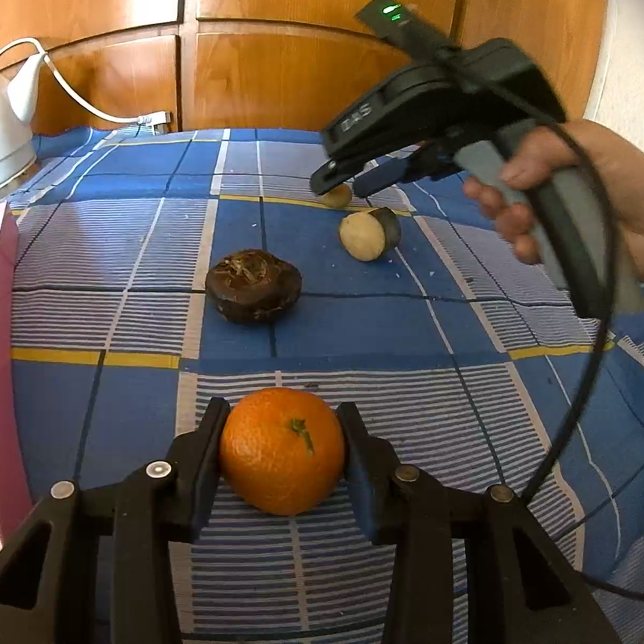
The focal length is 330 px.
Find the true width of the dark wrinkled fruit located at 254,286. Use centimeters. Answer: To fit around the dark wrinkled fruit located at 254,286, the fingers should spread 4.1 cm.
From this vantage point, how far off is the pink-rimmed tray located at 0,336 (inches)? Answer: The camera sees the pink-rimmed tray located at 0,336 at a depth of 4.5 in.
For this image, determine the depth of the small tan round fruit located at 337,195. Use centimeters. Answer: In this image, the depth of the small tan round fruit located at 337,195 is roughly 24.1 cm.
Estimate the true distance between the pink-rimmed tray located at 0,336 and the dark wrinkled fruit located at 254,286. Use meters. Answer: A string stretched from the pink-rimmed tray located at 0,336 to the dark wrinkled fruit located at 254,286 would measure 0.128 m.
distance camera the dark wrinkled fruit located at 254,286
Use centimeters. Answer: Measured from the camera, the dark wrinkled fruit located at 254,286 is 14.5 cm away.
